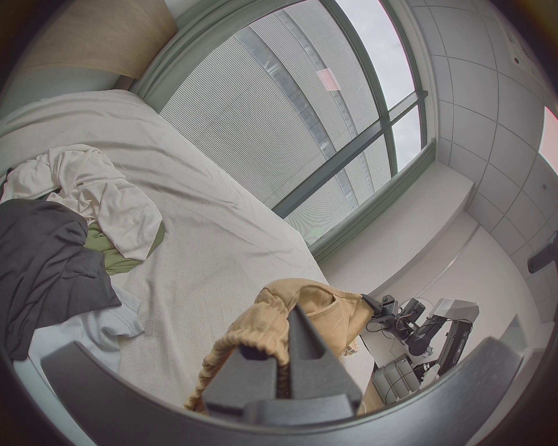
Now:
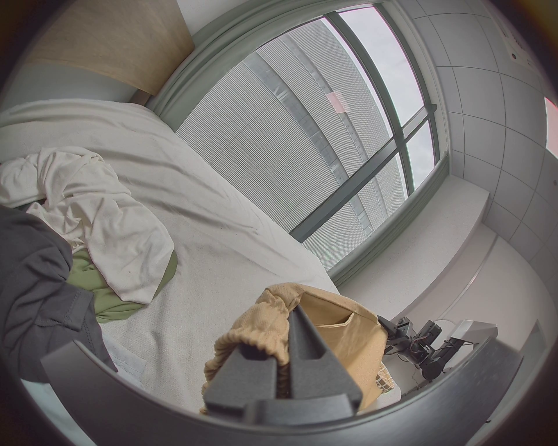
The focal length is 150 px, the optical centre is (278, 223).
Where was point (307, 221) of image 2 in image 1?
[289, 198]
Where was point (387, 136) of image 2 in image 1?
[373, 117]
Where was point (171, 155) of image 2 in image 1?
[155, 138]
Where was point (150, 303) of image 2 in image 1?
[145, 260]
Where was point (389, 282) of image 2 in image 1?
[367, 258]
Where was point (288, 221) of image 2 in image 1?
[273, 196]
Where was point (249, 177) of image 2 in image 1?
[232, 155]
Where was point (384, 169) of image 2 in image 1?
[370, 148]
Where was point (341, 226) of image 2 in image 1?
[322, 203]
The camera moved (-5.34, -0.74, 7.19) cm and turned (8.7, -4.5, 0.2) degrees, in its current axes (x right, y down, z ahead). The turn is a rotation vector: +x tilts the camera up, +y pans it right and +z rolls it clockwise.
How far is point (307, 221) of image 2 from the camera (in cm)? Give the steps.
Same point in image 1: (289, 198)
Lens distortion: small
With the camera's turn undone = (289, 198) rotated by (-8.7, 4.5, -0.2) degrees = (301, 221)
Disparity in x = 301 − 307 = -6 px, too small to triangulate
Depth by eye ≈ 146.1 cm
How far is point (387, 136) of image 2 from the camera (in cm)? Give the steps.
Same point in image 1: (373, 117)
Lens distortion: too large to triangulate
Depth by eye ≈ 126.7 cm
